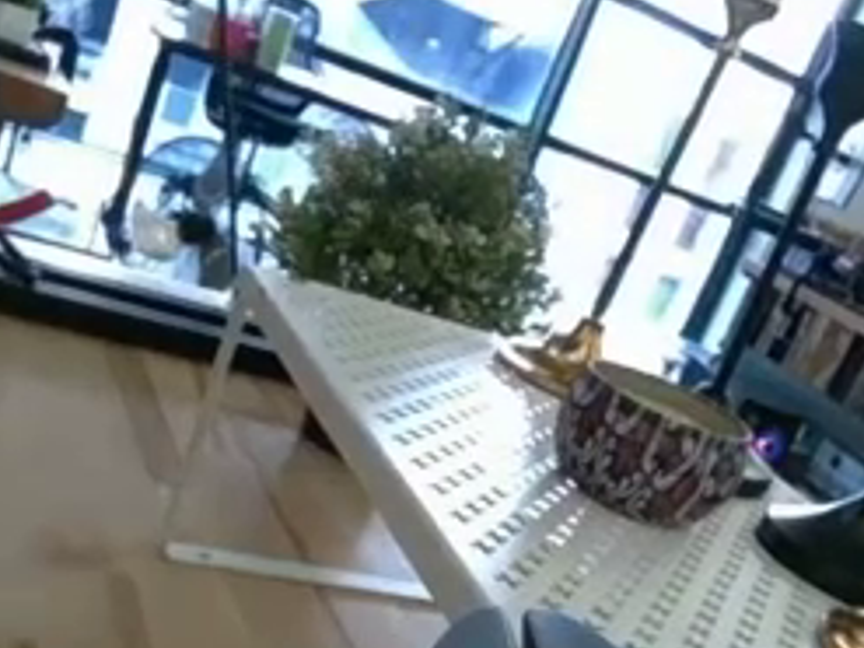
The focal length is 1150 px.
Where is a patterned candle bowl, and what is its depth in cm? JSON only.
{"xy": [652, 446], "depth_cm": 34.4}
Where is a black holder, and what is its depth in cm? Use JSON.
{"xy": [844, 541], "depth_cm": 36.9}
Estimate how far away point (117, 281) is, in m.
0.776
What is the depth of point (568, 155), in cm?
387.6
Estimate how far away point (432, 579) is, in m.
0.280
